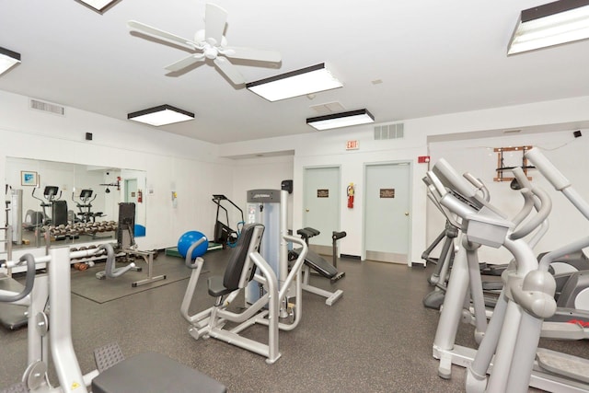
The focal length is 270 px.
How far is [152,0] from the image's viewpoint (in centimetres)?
215

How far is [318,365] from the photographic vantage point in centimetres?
211

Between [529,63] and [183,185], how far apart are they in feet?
22.2

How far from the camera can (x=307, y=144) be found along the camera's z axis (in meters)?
6.42

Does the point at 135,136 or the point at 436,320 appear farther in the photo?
the point at 135,136

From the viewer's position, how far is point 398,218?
554 cm

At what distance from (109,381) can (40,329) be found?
22.8 inches

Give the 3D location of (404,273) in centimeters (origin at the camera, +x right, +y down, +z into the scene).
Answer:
(195, 137, 477)

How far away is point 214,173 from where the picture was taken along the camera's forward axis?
303 inches

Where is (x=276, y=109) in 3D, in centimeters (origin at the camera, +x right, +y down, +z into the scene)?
(-32, -154, 473)

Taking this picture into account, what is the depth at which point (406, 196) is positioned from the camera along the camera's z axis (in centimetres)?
545

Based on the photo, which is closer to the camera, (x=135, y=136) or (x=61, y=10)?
(x=61, y=10)

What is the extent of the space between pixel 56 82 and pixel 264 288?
4.01 meters

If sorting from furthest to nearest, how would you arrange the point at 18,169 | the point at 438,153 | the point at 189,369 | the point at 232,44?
the point at 438,153, the point at 18,169, the point at 232,44, the point at 189,369

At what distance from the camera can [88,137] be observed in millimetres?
4941

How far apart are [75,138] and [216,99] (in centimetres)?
278

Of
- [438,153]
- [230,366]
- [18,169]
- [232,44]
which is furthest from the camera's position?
[438,153]

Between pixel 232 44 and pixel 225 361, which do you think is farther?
pixel 232 44

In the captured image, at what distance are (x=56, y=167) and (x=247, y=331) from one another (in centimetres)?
453

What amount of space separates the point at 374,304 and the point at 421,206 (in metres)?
2.63

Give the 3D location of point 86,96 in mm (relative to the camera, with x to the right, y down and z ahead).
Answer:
(-3261, -1569, 4203)

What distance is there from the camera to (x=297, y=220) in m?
6.54

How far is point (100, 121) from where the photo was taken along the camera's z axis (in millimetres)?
5141
